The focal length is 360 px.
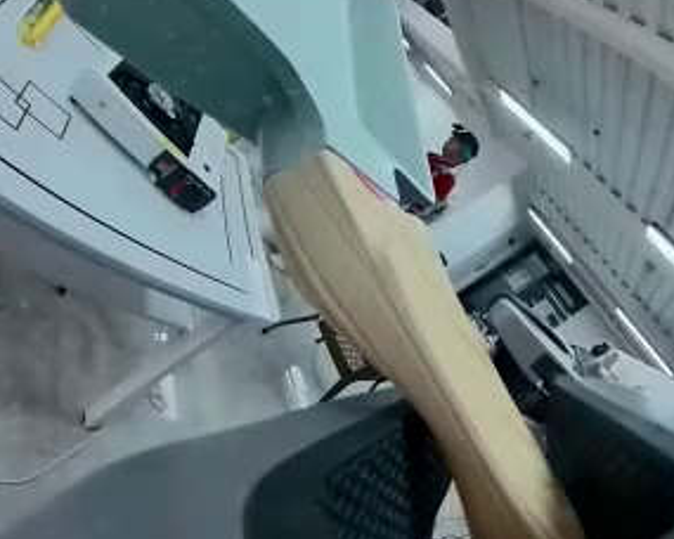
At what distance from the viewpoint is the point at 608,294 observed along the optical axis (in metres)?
3.808

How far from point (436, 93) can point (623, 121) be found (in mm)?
3245

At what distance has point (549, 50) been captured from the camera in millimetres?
2444

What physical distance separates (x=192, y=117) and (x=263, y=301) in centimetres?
43.3

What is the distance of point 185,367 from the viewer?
1658 millimetres

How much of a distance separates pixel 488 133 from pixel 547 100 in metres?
1.307

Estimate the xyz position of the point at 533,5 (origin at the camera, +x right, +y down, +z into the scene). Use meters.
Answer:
(1.510, -2.319, 2.243)

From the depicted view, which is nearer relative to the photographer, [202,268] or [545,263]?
[202,268]

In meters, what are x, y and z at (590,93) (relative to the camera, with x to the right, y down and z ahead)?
(2.054, -1.519, 2.251)

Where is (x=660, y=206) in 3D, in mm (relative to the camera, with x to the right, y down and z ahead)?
(2678, -468, 2127)

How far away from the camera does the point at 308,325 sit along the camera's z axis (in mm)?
2666

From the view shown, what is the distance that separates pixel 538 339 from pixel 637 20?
2405 mm

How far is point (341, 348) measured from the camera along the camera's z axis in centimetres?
205.5

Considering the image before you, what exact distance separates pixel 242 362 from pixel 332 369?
30.41 inches

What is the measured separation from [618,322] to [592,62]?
11.447 feet

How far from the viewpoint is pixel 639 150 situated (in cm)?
201.0

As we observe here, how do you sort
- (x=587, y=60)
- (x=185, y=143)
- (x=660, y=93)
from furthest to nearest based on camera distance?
(x=587, y=60) > (x=660, y=93) > (x=185, y=143)

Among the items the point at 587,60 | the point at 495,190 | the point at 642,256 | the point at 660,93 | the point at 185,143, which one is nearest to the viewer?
the point at 185,143

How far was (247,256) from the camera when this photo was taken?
0.900m

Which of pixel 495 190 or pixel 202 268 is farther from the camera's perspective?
pixel 495 190

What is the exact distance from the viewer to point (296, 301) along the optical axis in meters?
2.784

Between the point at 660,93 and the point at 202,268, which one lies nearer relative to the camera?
the point at 202,268

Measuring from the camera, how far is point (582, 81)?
88.00 inches
